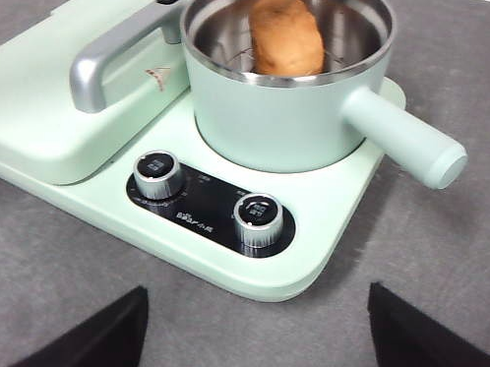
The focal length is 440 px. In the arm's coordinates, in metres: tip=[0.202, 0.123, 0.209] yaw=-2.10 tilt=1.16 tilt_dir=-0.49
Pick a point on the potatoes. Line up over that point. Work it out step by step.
Potatoes: pixel (285, 36)
Where the gripper would land: below the picture
Gap right in the picture: about 0.016 m
Gap up in the picture: about 0.241 m
Picture right, in the arm's axes = (cos(yaw), sin(yaw)) = (cos(-2.10), sin(-2.10)) = (-0.505, -0.863)
Picture up, in the arm's axes = (-sin(yaw), cos(yaw)) = (0.863, -0.505)
Move = gap right * picture right + gap up * picture up = 0.016 * (-0.505, -0.863) + 0.241 * (0.863, -0.505) = (0.200, -0.136) m
New position = tip + move = (0.202, 0.123) + (0.200, -0.136) = (0.402, -0.013) m
Length of the move = sqrt(0.200^2 + (-0.136)^2) = 0.242 m
Lined up already (within 0.02 m)? 0.242 >= 0.02, so no
